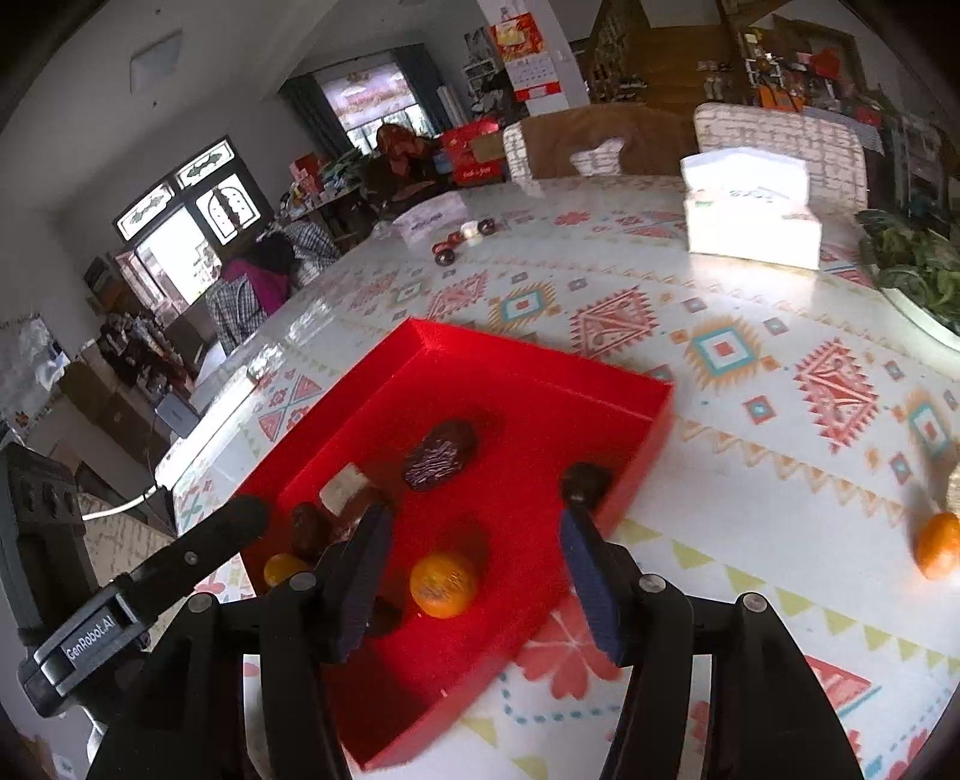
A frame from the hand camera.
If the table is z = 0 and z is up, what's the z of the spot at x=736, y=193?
Relative to the table, the height of the spot at x=736, y=193 is 63 mm.
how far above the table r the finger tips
The fingertips are 63 mm off the table.
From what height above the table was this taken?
The camera is 175 mm above the table.
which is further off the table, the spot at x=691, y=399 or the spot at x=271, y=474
The one that's higher is the spot at x=271, y=474.
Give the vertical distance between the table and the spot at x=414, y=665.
Measured up from the table, the spot at x=414, y=665 is at 0 mm.
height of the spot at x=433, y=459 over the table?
The spot at x=433, y=459 is 26 mm above the table.
